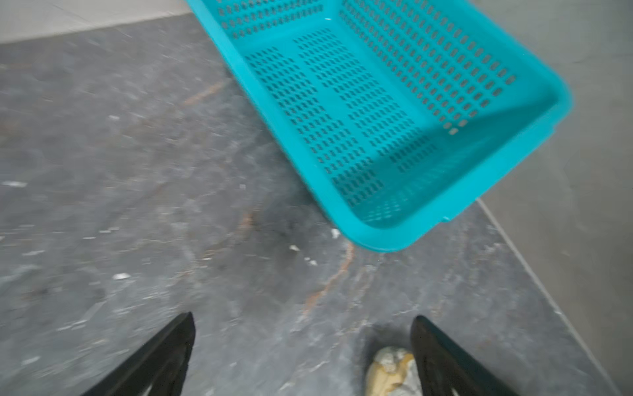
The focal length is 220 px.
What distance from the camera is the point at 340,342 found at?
20.3 centimetres

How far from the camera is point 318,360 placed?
19.6cm

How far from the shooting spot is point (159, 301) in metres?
0.200

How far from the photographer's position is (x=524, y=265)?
0.249m

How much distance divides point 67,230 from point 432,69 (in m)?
0.427

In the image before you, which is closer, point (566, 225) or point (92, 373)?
point (92, 373)

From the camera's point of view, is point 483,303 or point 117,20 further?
point 117,20

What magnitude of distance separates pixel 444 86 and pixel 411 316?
9.80 inches

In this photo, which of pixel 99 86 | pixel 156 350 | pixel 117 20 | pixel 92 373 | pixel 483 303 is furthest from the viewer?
pixel 117 20

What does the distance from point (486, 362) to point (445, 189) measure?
0.179 m

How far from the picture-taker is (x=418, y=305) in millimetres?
221

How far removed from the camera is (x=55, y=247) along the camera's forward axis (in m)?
0.207

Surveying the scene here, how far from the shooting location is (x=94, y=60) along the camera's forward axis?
29.3 centimetres

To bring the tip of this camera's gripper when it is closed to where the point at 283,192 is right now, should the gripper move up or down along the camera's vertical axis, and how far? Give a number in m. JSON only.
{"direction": "up", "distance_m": 0.056}

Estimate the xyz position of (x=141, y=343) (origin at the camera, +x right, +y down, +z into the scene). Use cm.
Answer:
(-13.7, 11.5, 18.7)

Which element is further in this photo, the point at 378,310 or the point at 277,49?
the point at 277,49

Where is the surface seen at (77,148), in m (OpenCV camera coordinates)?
(-0.250, -0.051, 0.245)

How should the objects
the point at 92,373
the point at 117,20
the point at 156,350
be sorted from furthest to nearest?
the point at 117,20 → the point at 92,373 → the point at 156,350

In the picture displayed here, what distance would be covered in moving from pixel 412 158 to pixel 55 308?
0.382m

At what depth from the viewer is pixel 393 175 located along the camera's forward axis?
10.41 inches

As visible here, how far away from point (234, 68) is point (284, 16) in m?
0.209

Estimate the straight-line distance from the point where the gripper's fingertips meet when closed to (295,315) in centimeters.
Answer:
12.5

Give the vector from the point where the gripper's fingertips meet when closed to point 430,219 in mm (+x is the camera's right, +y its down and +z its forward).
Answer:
(82, -37, 47)

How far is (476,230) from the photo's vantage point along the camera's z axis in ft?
0.851

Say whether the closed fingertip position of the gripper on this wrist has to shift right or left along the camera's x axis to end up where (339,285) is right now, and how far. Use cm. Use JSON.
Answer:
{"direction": "right", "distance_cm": 3.6}

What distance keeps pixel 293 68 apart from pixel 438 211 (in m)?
0.263

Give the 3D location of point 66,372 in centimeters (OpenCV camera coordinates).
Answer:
(-18.8, 12.9, 17.5)
